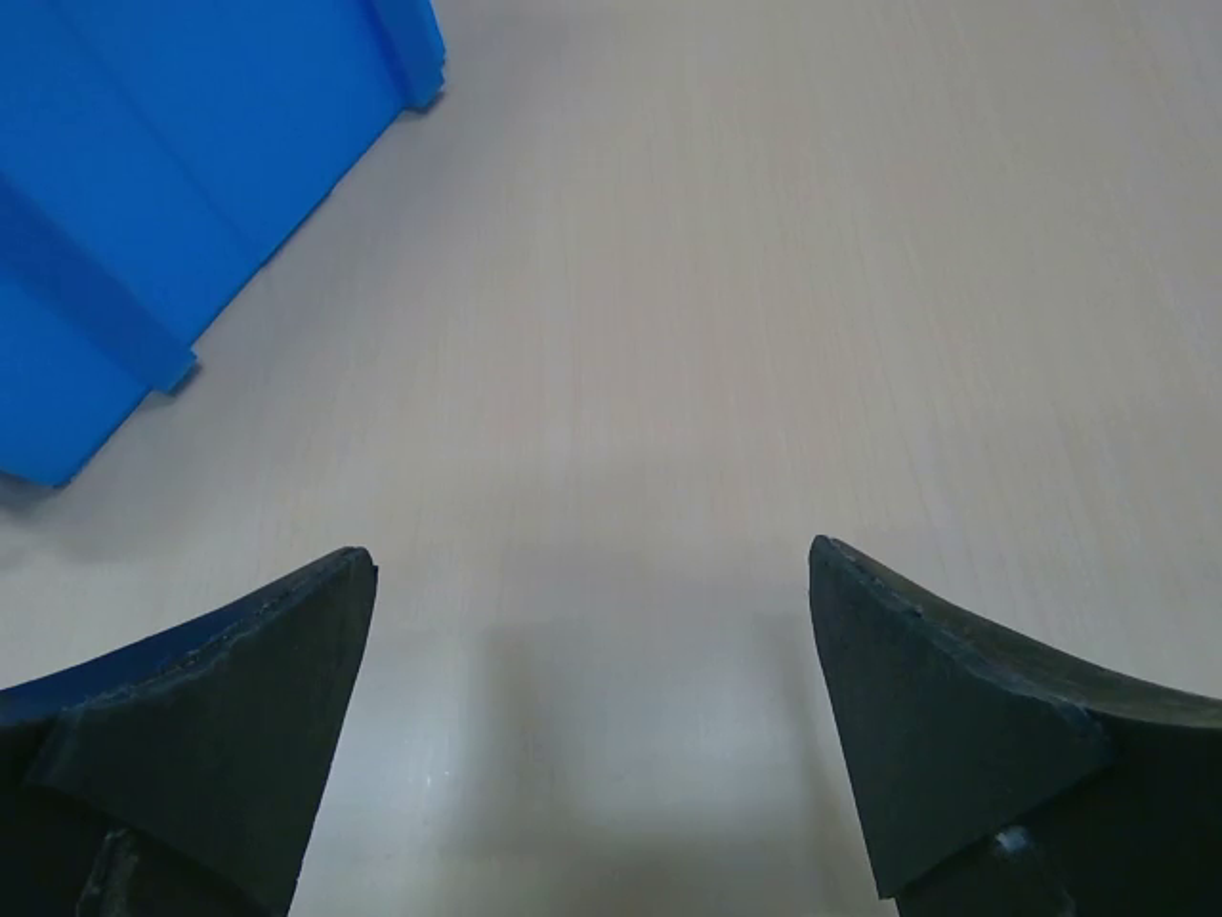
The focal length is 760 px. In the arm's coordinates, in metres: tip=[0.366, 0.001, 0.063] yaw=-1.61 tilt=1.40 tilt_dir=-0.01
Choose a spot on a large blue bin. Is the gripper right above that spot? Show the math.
Large blue bin: pixel (176, 132)
Going straight down, the gripper lands at: (617, 631)
Error right in the picture ~ -0.119 m
Error up in the picture ~ 0.131 m
Picture right, in the arm's axes = (cos(yaw), sin(yaw)) = (cos(-1.61), sin(-1.61)) = (-0.039, -0.999)
Picture up, in the arm's axes = (-sin(yaw), cos(yaw)) = (0.999, -0.039)
Move = error right * picture right + error up * picture up = -0.119 * (-0.039, -0.999) + 0.131 * (0.999, -0.039) = (0.136, 0.114) m
Target = tip + move = (0.366, 0.001) + (0.136, 0.114) = (0.502, 0.115) m
Distance to move = sqrt(0.136**2 + 0.114**2) = 0.177 m
Lined up (within 0.02 m)? 0.177 >= 0.02, so no
